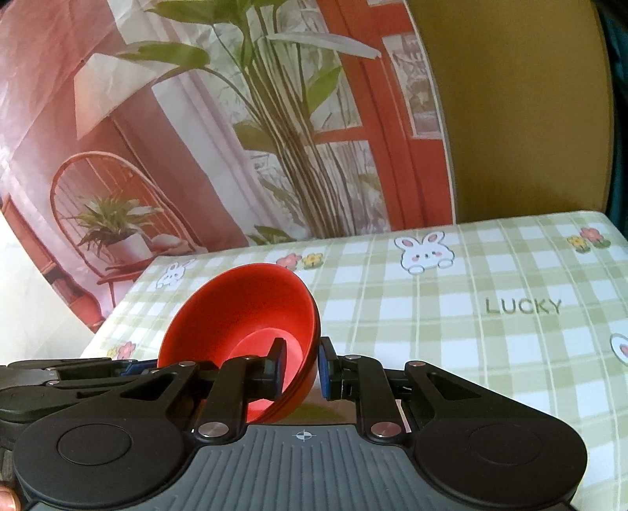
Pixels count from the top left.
What is the depth value of the point at (280, 243), in cm? Round it.
52 cm.

distance from camera to the point at (457, 393), in cm? Round it.
7 cm.

For this image, determine the depth of the point at (326, 132). Report lengths in cm. Round it.
38 cm.

When you look at this picture and think about how far things are from the camera, which would you say is nearer, the point at (446, 318) or the point at (480, 367)?
The point at (480, 367).

the depth at the point at (473, 329), in cm? Round it.
25 cm.

Please determine how far apart the point at (480, 367) and the point at (72, 107) are. Report lengths in cm. Round it.
74 cm.

Tell me how far it is between the point at (280, 243) and the point at (446, 318). Report lengths in cm. Round it.
33 cm.

Estimate the true distance between the point at (473, 329) and the point at (457, 393). Report lengths in cm. Round it.
22 cm.

